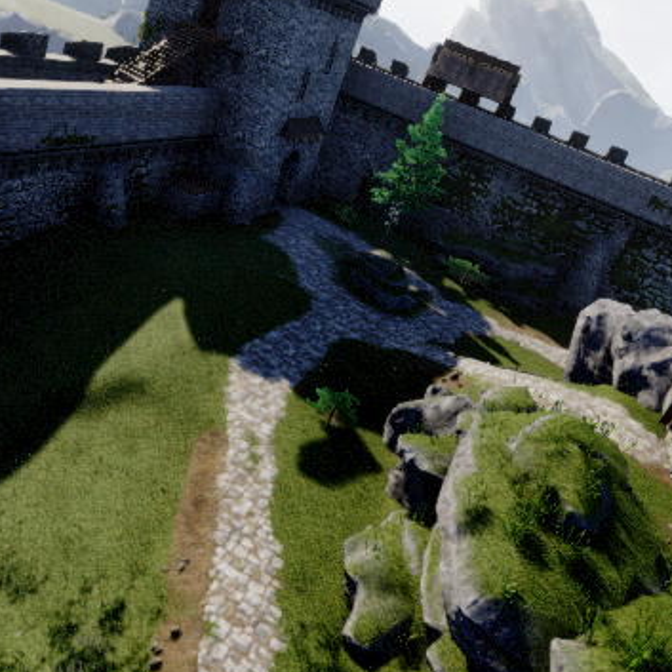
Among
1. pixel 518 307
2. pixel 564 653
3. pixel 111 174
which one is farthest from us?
pixel 518 307

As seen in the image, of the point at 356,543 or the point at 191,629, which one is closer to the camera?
the point at 191,629

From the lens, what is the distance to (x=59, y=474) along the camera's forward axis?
1927 centimetres

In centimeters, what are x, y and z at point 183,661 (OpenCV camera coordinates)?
(-324, 683, 1424)

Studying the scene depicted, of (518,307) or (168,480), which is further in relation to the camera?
(518,307)

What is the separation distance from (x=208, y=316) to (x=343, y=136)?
88.2 ft

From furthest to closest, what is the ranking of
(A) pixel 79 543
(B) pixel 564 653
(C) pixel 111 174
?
1. (C) pixel 111 174
2. (A) pixel 79 543
3. (B) pixel 564 653

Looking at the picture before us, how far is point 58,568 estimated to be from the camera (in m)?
16.5

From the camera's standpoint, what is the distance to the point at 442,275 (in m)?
40.1

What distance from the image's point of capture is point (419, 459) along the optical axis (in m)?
18.6

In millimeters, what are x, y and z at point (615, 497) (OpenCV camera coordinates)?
(6952, 3882, 15596)

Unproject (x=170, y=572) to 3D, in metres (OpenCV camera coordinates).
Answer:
(-4.16, 5.81, 16.48)

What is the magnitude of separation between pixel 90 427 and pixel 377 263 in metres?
18.1

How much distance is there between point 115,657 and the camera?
47.8 feet

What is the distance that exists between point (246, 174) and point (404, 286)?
38.5 feet

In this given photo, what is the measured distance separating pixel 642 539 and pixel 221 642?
10002 millimetres

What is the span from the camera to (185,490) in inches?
742

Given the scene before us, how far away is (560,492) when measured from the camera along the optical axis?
14.6 m

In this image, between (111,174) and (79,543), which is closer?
(79,543)

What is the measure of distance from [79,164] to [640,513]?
26.1 m

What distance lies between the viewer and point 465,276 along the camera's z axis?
40.2 meters

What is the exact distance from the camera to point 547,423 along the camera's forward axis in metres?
16.6

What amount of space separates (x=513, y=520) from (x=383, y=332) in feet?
51.5
